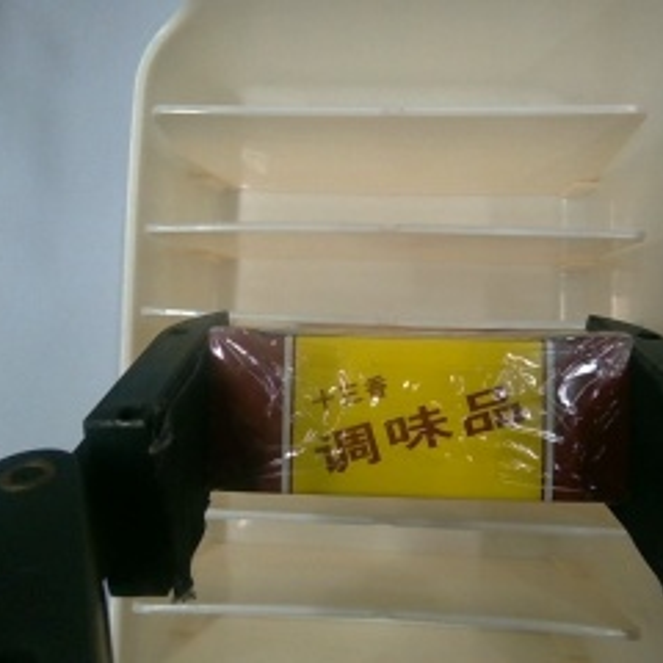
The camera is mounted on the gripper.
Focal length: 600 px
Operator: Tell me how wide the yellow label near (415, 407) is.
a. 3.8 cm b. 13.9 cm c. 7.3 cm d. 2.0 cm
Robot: d.
